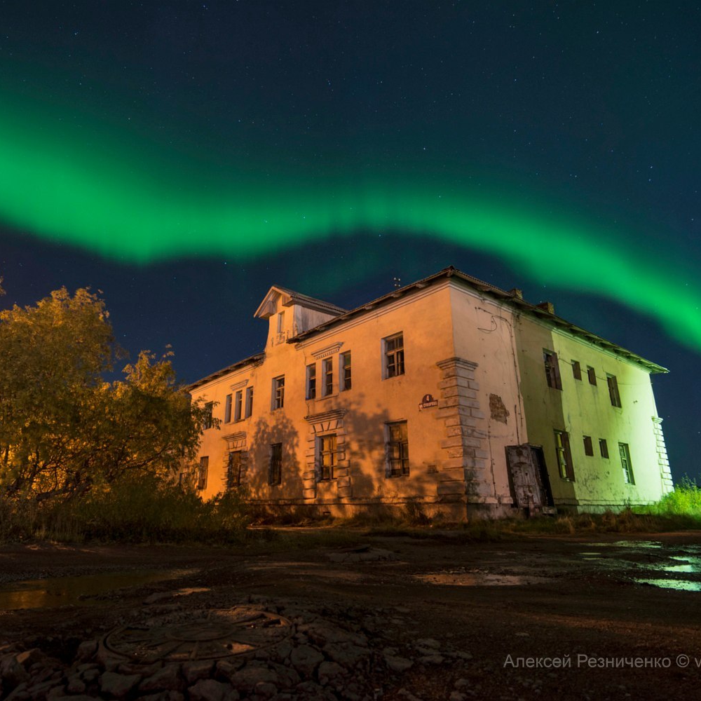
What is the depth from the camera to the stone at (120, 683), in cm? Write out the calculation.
Edge pixels: (99, 679), (139, 683)
Actual size parallel to the image plane ≈ 16.0 cm
Size in pixels = √((139 − 99)² + (683 − 679)²) = 40 px
Focal length ≈ 470 px
Depth = focal length × actual size ÷ size in pixels = 470 × 16.0 ÷ 40 = 188.0 cm
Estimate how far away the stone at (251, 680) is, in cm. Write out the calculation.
Edge pixels: (231, 676), (277, 683)
Actual size parallel to the image plane ≈ 18.6 cm
Size in pixels = √((277 − 231)² + (683 − 676)²) = 47 px
Depth = focal length × actual size ÷ size in pixels = 470 × 18.6 ÷ 47 = 186.0 cm
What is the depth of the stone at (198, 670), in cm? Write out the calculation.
Edge pixels: (182, 673), (214, 664)
Actual size parallel to the image plane ≈ 13.6 cm
Size in pixels = √((214 − 182)² + (673 − 664)²) = 33 px
Depth = focal length × actual size ÷ size in pixels = 470 × 13.6 ÷ 33 = 193.7 cm
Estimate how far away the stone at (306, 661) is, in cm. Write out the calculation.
Edge pixels: (292, 649), (316, 668)
Actual size parallel to the image plane ≈ 14.0 cm
Size in pixels = √((316 − 292)² + (668 − 649)²) = 31 px
Depth = focal length × actual size ÷ size in pixels = 470 × 14.0 ÷ 31 = 212.3 cm
